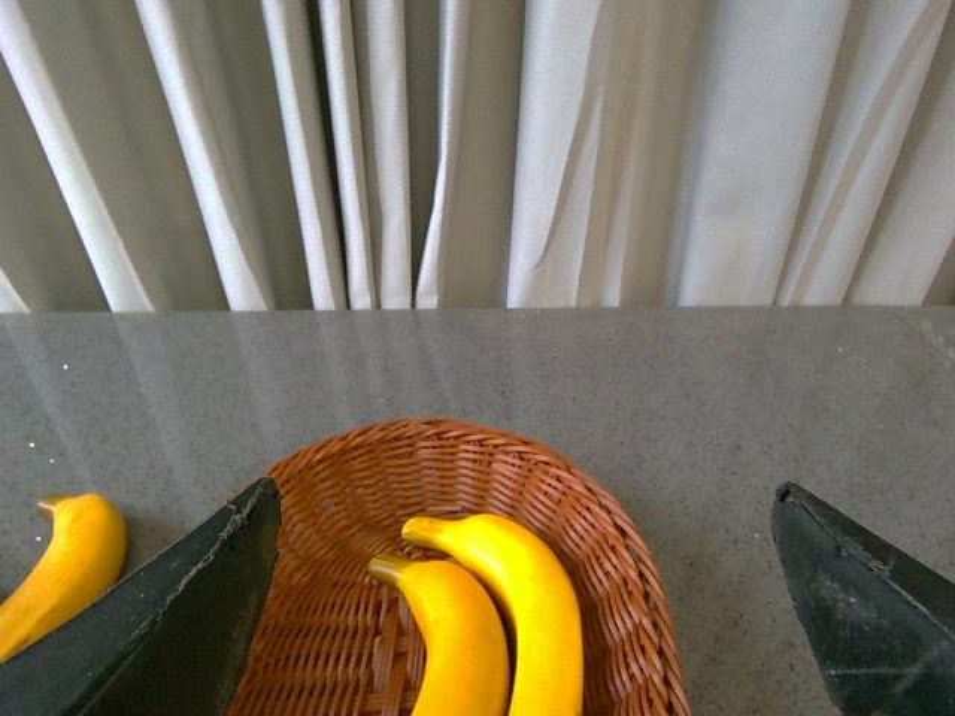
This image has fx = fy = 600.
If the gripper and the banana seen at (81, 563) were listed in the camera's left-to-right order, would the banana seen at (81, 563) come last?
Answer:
no
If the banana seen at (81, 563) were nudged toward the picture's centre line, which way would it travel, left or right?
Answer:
right
